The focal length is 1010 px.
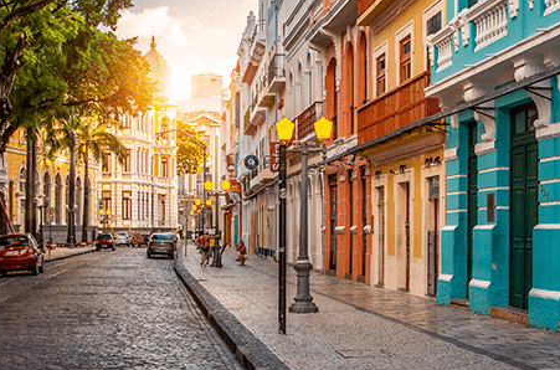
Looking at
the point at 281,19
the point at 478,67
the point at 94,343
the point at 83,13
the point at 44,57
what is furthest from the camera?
the point at 281,19

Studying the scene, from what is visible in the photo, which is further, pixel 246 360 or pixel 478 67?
pixel 478 67

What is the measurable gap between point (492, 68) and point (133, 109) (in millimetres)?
30462

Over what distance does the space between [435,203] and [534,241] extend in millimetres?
6152

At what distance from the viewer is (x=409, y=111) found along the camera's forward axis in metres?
20.0

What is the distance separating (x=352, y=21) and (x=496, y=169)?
1274 cm

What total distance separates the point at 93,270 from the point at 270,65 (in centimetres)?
1377

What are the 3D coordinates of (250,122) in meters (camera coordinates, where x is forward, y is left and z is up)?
(56.84, 1.68, 3.54)

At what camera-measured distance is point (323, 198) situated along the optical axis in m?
32.6

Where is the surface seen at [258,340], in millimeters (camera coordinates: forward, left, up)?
(11998, 251, -1859)

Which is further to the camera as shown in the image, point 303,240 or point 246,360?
point 303,240

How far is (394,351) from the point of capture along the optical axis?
10923 mm

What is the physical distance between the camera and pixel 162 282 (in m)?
28.2

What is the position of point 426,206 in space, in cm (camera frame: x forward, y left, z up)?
(2048, -299, -44)

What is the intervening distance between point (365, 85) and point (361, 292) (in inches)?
271

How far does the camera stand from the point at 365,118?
77.9ft

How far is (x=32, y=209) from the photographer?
51883mm

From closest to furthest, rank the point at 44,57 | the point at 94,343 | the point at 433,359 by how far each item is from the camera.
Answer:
the point at 433,359 → the point at 94,343 → the point at 44,57

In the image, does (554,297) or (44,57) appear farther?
(44,57)

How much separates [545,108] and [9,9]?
2131cm

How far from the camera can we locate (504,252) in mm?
15883

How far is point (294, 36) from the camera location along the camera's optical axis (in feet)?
125

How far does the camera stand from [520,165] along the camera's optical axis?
50.9ft
